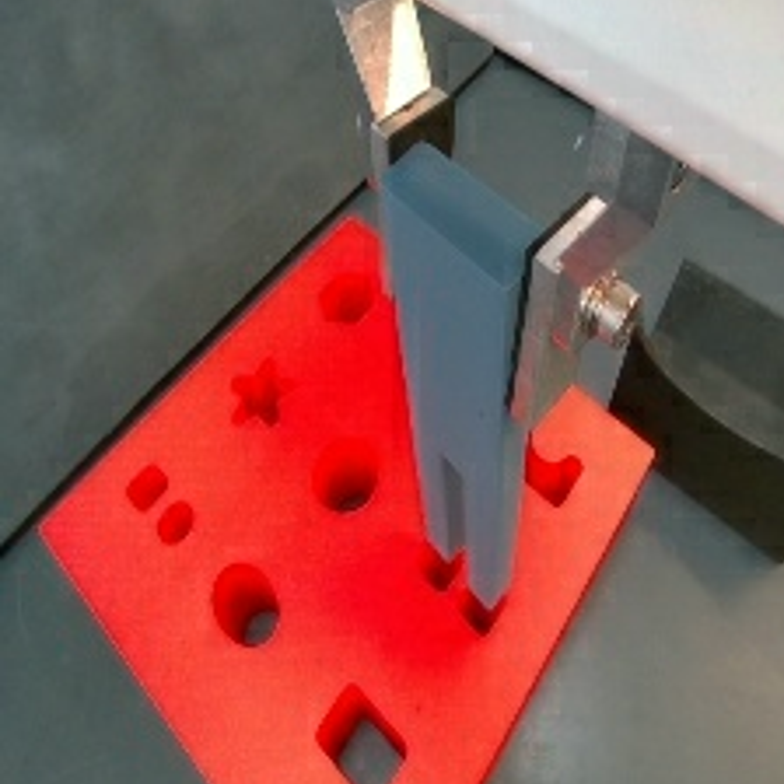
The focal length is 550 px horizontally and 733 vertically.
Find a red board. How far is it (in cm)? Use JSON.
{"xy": [274, 477], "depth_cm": 28.4}
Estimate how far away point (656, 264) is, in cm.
41.6
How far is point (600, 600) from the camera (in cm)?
30.6
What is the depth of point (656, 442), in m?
0.327
